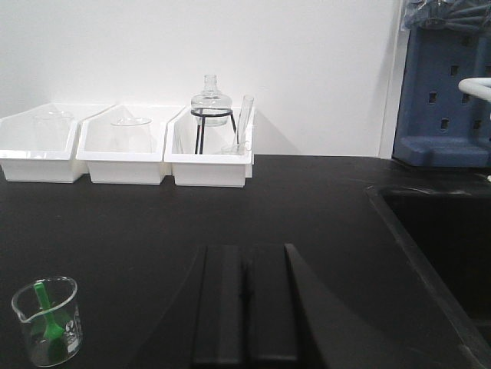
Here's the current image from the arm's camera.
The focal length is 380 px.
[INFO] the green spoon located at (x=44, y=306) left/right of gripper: left
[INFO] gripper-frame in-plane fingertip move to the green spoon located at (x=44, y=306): left: 7 in, then down: 6 in
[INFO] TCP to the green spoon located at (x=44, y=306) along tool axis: 7 in
